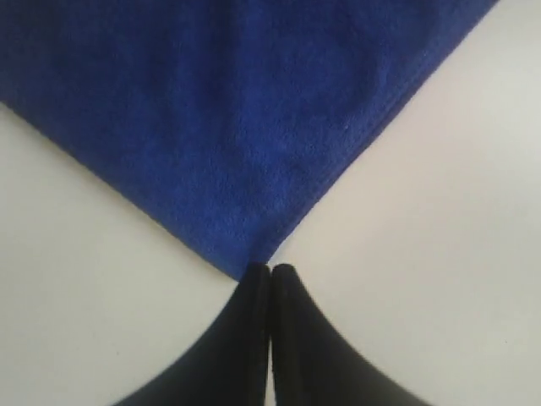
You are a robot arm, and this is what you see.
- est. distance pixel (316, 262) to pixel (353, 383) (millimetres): 154
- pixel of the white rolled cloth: no white rolled cloth in this image
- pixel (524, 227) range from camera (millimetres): 231
